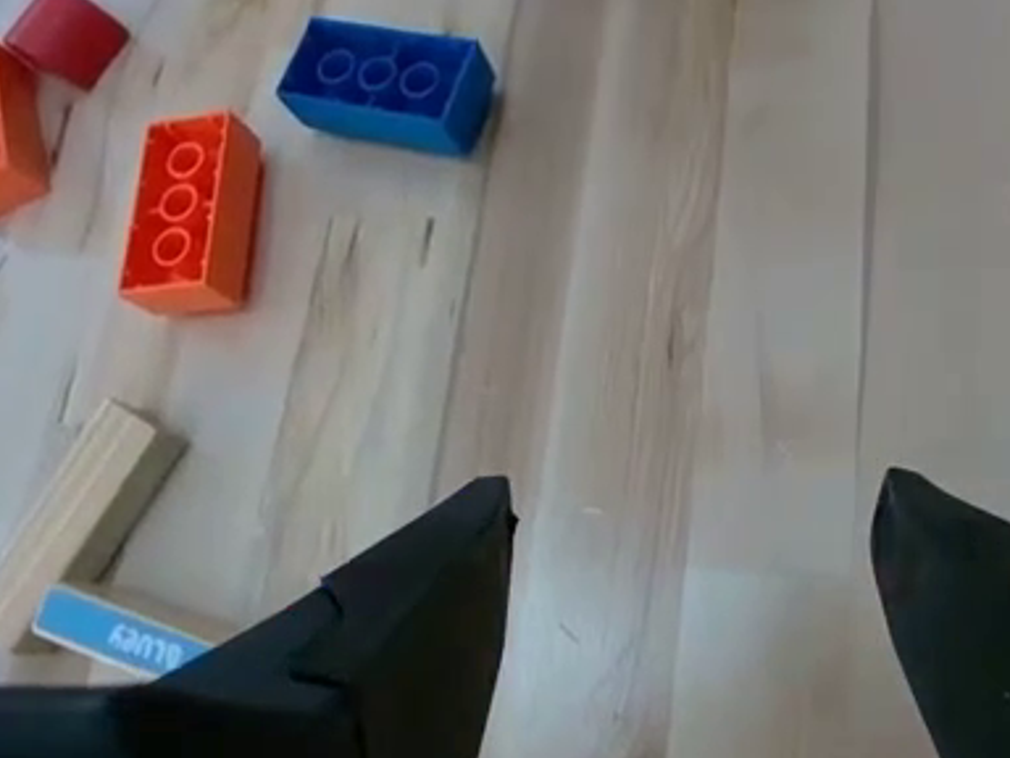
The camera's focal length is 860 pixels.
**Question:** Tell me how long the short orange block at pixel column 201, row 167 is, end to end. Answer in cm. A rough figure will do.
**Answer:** 7 centimeters

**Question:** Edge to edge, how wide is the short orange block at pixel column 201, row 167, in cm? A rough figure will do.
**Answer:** 4 centimeters

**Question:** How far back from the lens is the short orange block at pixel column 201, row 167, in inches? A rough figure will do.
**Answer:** 11 inches

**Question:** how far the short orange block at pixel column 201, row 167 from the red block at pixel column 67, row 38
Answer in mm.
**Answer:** 101 millimeters

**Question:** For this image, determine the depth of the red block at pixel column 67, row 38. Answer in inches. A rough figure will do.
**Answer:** 13 inches

